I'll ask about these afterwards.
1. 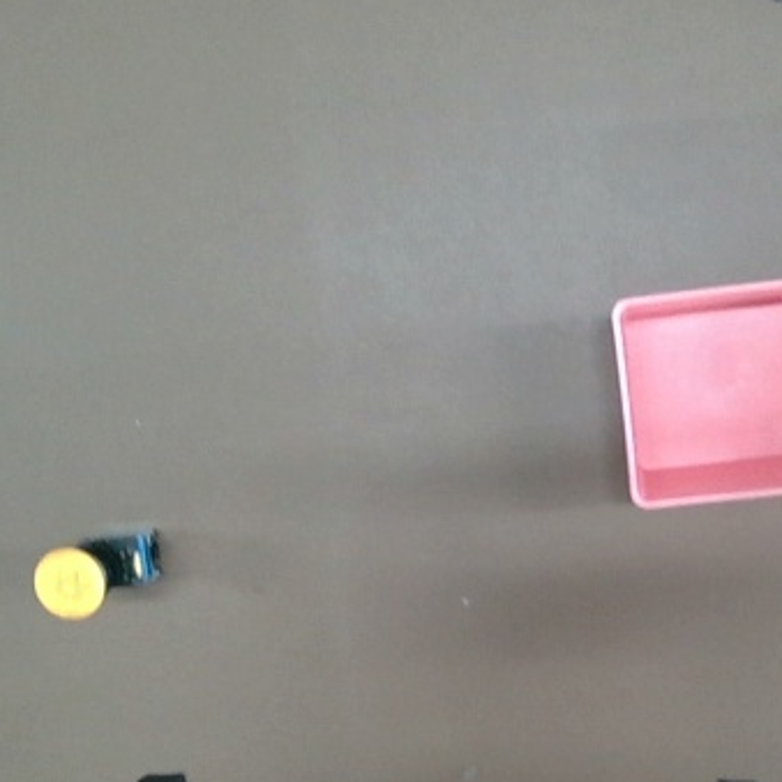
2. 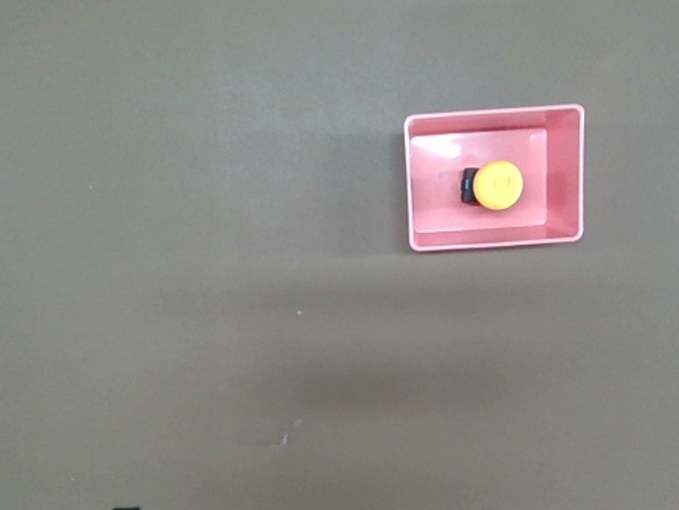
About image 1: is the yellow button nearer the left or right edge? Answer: left
